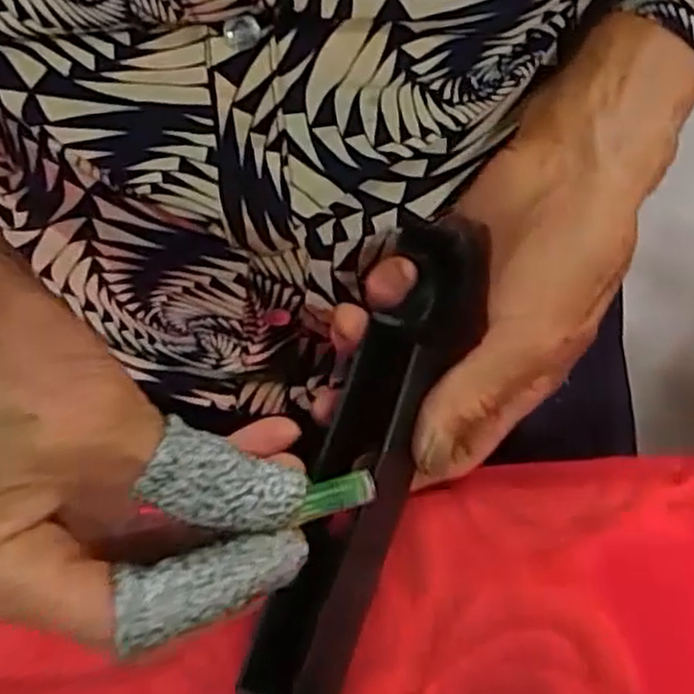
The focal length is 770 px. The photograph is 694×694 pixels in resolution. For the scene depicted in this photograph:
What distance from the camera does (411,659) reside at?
0.935ft

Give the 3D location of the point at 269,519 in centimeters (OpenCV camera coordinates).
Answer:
(-2.0, 4.4, 22.3)

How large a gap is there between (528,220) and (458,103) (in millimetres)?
50

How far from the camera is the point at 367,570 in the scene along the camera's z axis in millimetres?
280

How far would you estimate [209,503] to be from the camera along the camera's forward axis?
218 mm

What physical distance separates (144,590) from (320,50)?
0.165 metres

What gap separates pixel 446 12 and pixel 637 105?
0.080 metres

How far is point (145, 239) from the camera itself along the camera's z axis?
300mm

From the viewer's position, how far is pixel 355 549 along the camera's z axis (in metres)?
0.279

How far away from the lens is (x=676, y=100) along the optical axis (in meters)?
0.258

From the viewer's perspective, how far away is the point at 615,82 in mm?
255

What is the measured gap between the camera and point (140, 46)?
0.244 metres

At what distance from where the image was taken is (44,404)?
0.659 feet

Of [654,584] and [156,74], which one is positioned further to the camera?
[654,584]

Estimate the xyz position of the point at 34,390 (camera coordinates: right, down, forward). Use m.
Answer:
(-0.075, 0.008, 0.201)

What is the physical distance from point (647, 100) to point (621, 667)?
198 mm

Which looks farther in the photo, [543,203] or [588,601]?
[588,601]

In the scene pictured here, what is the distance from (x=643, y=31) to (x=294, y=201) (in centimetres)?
14.3

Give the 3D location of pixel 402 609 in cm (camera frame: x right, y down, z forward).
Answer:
(2.2, 8.9, 28.7)

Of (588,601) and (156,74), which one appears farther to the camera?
(588,601)

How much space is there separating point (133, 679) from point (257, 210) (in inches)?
6.59
